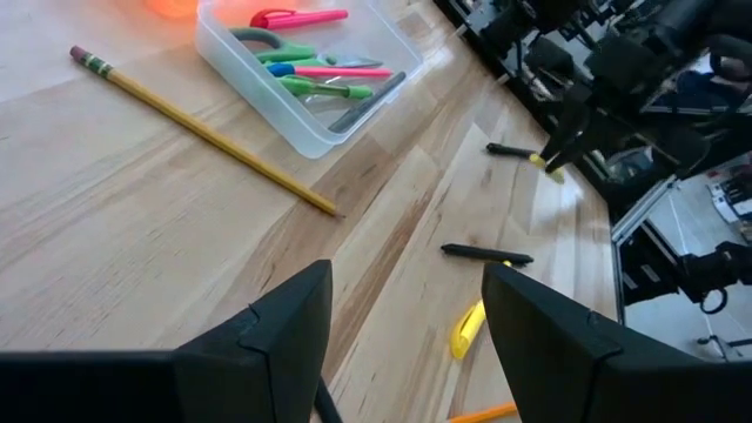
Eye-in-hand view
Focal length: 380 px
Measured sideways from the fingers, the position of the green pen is 3.3 cm left.
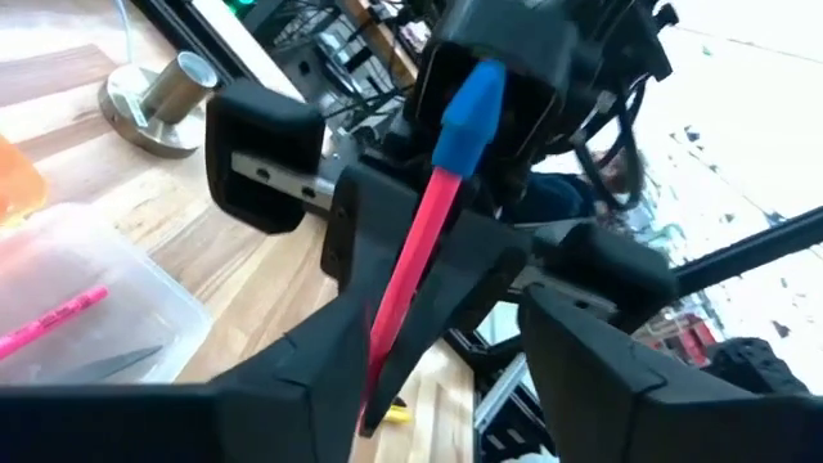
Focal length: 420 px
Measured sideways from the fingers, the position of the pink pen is 23.3 cm left.
